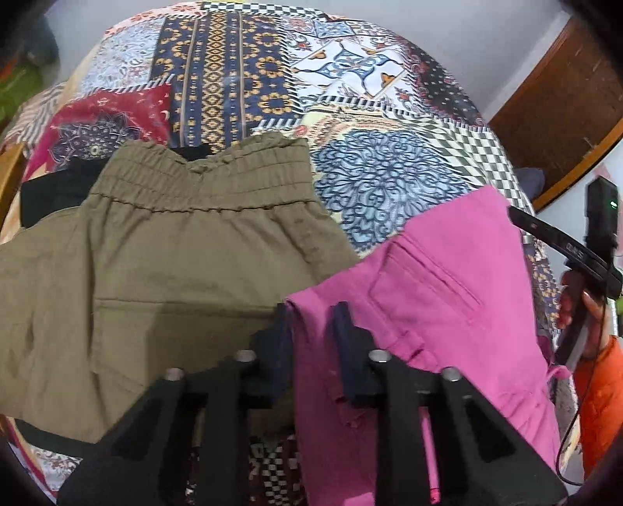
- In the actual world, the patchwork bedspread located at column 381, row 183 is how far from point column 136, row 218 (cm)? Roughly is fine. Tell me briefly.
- Roughly 17 centimetres in a straight line.
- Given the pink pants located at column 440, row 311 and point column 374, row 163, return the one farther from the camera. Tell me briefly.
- Point column 374, row 163 is the farther one.
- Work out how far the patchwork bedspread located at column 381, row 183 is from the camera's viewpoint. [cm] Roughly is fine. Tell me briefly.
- Roughly 17 centimetres from the viewpoint.
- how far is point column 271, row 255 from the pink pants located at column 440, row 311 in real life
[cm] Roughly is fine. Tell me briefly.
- They're about 9 centimetres apart.
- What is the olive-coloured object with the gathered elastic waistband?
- A pair of pants
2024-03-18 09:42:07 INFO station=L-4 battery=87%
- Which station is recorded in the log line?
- The recorded station is L-4.
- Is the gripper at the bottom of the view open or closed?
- Open
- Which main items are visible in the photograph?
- Olive garment, pink garment, patchwork bedspread, black grippers, a hand, an orange sleeve
